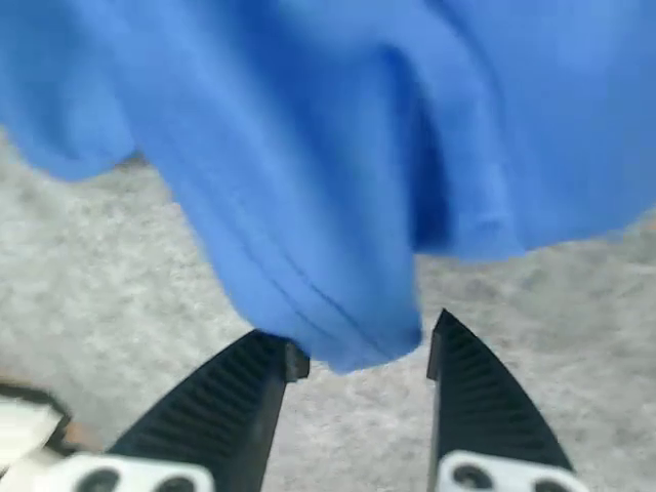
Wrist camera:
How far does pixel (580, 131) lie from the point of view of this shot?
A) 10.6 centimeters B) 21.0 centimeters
A) 10.6 centimeters
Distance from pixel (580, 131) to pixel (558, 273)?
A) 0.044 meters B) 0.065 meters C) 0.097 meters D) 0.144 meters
A) 0.044 meters
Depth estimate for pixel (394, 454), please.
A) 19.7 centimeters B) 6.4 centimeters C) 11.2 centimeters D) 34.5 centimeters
A) 19.7 centimeters
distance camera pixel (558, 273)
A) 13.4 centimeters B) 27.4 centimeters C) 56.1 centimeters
A) 13.4 centimeters
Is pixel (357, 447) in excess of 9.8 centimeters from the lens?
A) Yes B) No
A) Yes
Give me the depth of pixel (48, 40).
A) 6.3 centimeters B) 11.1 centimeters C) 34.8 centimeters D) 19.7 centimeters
B) 11.1 centimeters
